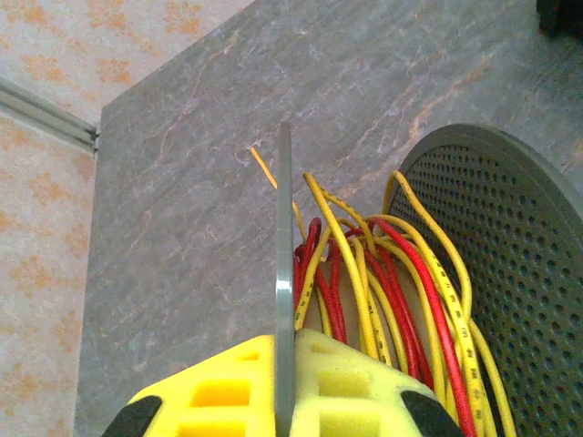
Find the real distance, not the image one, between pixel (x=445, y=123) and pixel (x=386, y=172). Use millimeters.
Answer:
Roughly 60 mm
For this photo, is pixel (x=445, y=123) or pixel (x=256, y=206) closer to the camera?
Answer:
Pixel (x=445, y=123)
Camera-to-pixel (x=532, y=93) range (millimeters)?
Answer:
Roughly 259 mm
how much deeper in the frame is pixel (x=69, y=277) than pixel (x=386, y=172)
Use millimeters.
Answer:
Roughly 242 mm
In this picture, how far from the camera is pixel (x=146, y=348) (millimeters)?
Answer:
Roughly 387 mm
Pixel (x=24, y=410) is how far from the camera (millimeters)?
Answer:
Roughly 442 mm
